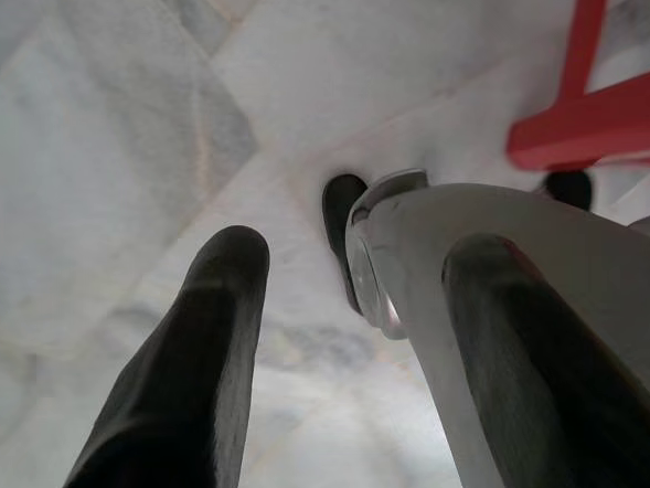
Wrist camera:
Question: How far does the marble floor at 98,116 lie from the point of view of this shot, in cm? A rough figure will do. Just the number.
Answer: 59

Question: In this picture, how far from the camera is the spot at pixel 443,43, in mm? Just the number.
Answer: 559

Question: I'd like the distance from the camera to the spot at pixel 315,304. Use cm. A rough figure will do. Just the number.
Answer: 63

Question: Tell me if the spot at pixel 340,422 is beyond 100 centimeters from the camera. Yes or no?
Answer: no

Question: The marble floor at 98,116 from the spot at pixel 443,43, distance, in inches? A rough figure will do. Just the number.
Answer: 18

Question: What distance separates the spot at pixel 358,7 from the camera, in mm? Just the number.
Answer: 553

